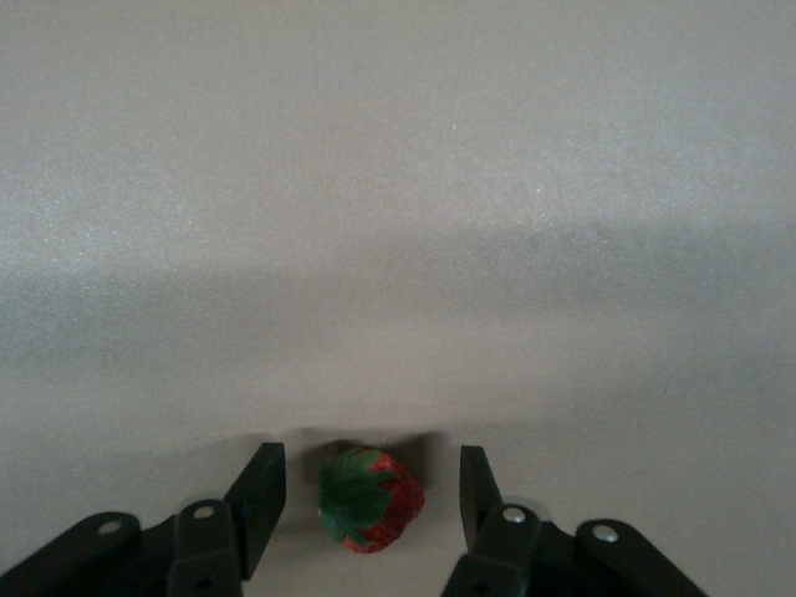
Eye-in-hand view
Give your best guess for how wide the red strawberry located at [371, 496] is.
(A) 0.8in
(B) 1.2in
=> B
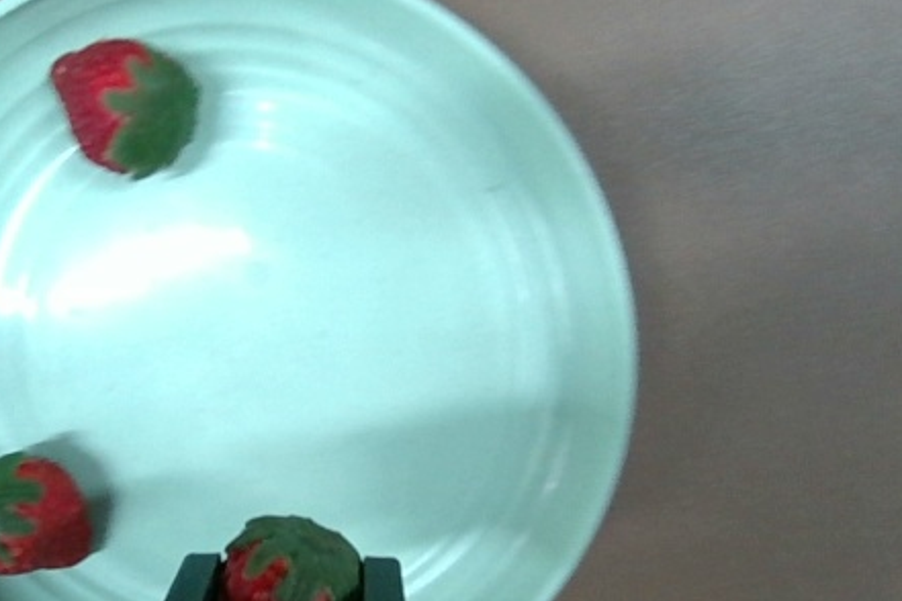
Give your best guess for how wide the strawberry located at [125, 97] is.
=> 1.2in
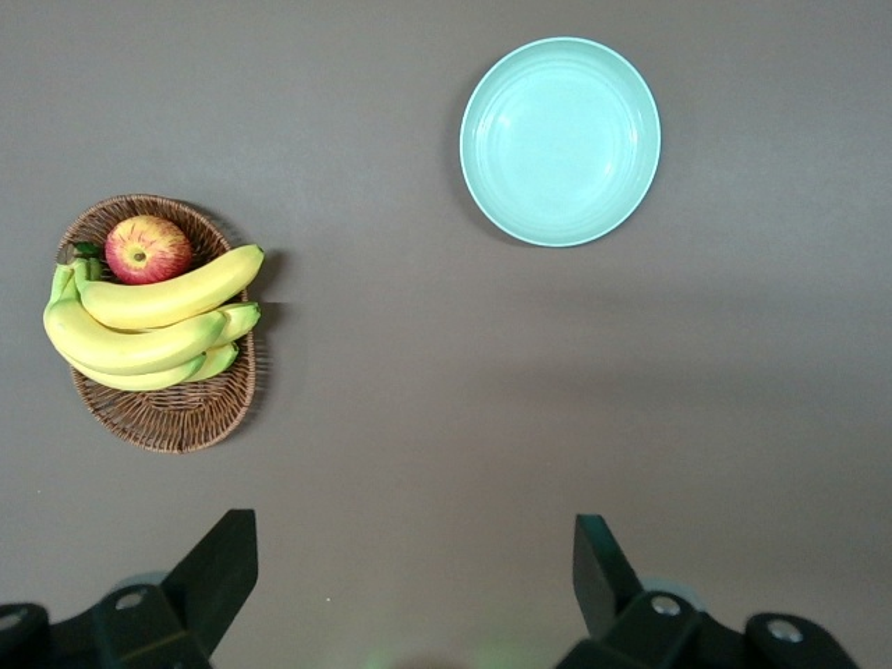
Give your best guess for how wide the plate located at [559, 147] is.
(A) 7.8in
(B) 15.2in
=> A
